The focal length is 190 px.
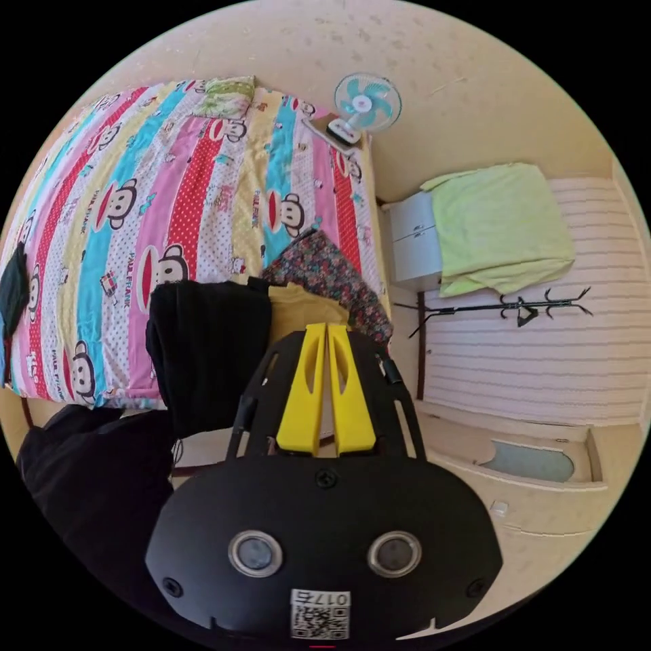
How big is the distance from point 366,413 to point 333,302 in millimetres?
562

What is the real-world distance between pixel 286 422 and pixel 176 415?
44.0 cm

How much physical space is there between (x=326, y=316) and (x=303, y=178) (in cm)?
64.7

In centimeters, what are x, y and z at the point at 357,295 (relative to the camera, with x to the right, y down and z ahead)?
(13.3, -15.2, 78.3)

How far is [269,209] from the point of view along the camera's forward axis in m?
0.60

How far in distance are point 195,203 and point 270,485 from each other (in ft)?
2.46

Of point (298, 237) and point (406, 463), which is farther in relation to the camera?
point (298, 237)

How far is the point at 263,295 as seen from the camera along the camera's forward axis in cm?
46.5

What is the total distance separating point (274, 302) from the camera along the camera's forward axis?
482 millimetres

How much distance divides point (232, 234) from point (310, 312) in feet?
1.23

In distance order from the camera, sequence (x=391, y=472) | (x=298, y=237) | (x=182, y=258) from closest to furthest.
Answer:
(x=391, y=472) < (x=182, y=258) < (x=298, y=237)

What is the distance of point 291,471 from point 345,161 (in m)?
1.27

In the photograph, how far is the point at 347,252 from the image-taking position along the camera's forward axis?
801 mm

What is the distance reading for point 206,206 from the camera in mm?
475

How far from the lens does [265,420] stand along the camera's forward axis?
0.214ft

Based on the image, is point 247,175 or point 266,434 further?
point 247,175

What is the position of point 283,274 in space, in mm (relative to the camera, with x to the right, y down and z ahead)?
(-144, -191, 618)

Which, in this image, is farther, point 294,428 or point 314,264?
point 314,264

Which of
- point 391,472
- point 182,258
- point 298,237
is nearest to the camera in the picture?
point 391,472

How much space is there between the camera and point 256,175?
55.9cm

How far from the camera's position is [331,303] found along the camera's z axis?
1.986 ft

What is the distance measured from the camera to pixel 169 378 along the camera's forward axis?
0.32 m

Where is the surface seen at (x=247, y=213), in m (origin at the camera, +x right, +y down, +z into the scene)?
(-0.276, -0.412, 0.556)
